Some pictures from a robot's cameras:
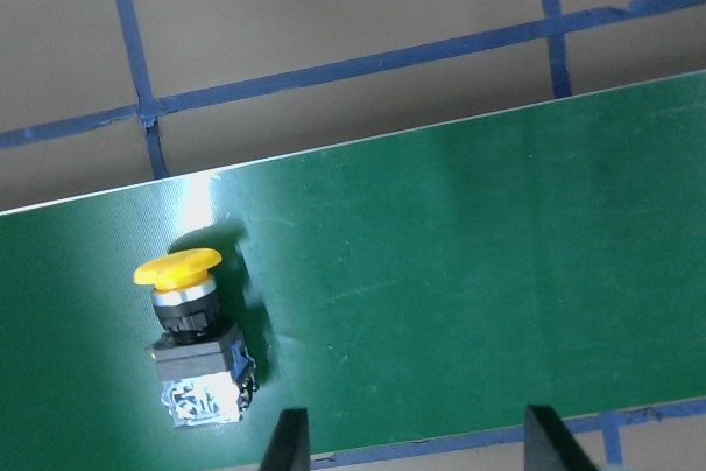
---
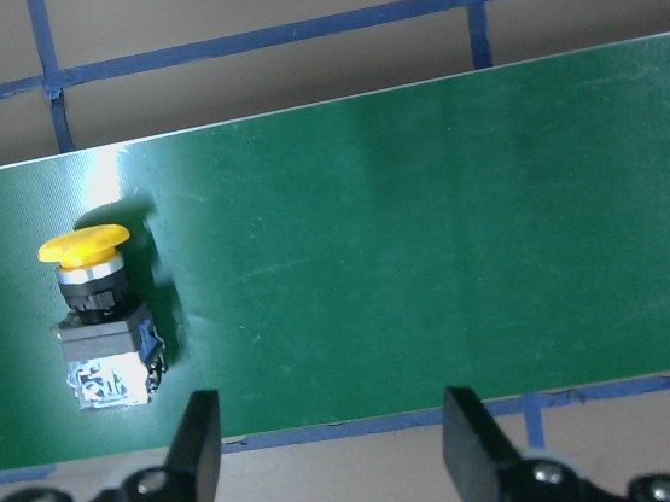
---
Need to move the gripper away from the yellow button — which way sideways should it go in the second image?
Right

